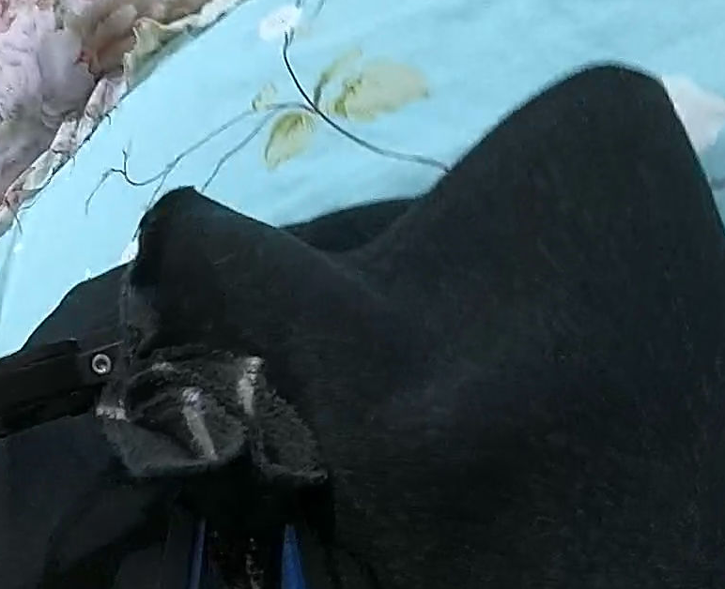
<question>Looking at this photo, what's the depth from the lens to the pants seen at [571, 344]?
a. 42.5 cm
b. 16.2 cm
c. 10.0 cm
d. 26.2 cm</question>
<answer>c</answer>
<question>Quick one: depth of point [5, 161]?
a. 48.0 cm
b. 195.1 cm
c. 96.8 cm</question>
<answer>a</answer>
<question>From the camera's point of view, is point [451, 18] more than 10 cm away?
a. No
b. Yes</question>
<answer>b</answer>
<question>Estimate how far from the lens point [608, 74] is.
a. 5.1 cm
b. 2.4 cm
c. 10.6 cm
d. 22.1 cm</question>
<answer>c</answer>
